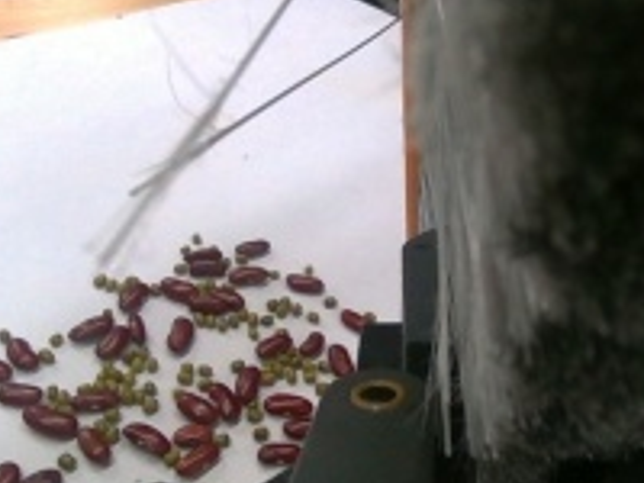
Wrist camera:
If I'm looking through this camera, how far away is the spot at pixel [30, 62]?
approx. 428 millimetres
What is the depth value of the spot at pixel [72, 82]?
approx. 417 millimetres
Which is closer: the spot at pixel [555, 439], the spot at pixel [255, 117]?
the spot at pixel [555, 439]
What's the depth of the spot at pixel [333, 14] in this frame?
approx. 575 millimetres
